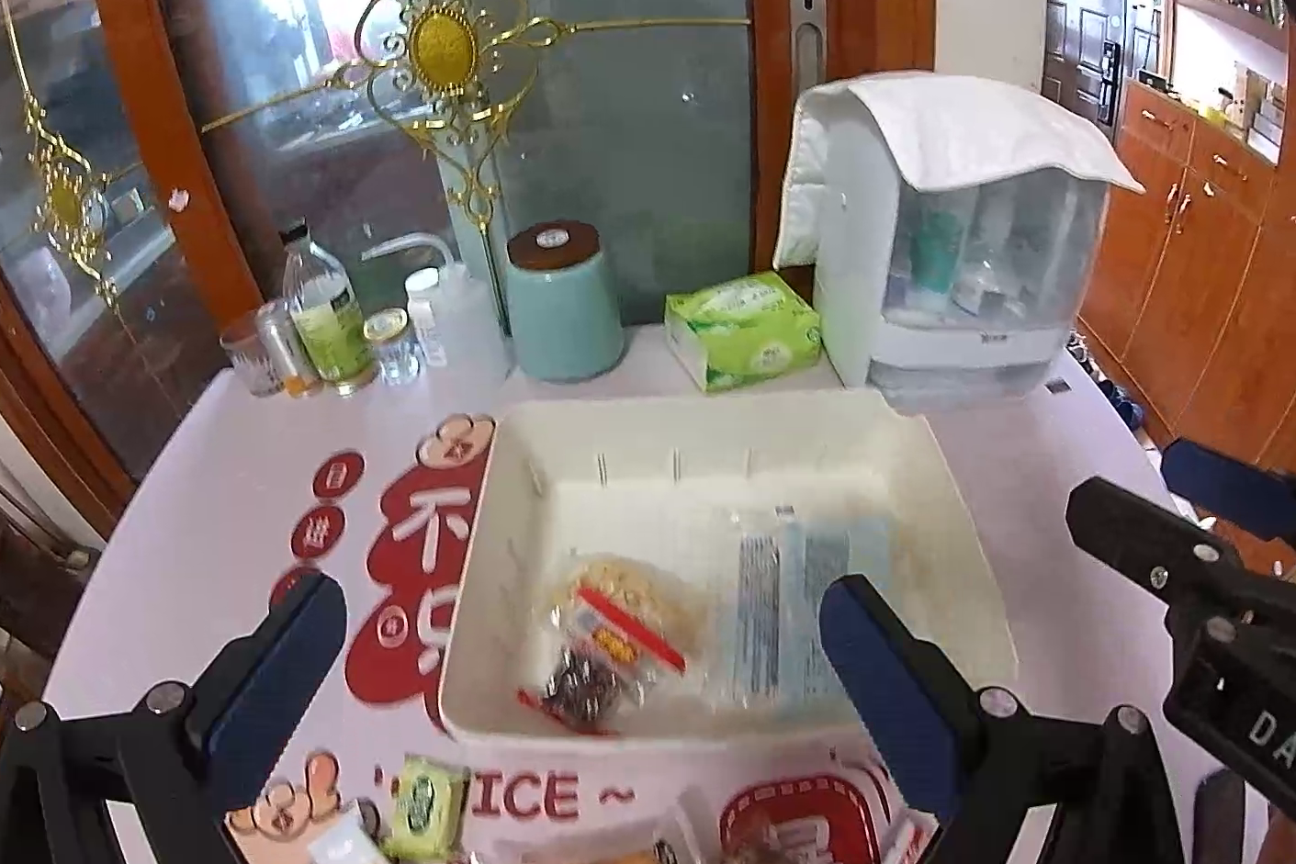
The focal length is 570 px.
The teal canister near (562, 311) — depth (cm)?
Approximately 50.3 cm
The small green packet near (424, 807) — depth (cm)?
Approximately 26.8 cm
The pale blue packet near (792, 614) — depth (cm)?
Approximately 30.5 cm
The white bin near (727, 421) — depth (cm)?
Approximately 40.3 cm
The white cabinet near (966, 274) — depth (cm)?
Approximately 37.3 cm
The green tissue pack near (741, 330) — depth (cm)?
Approximately 48.8 cm
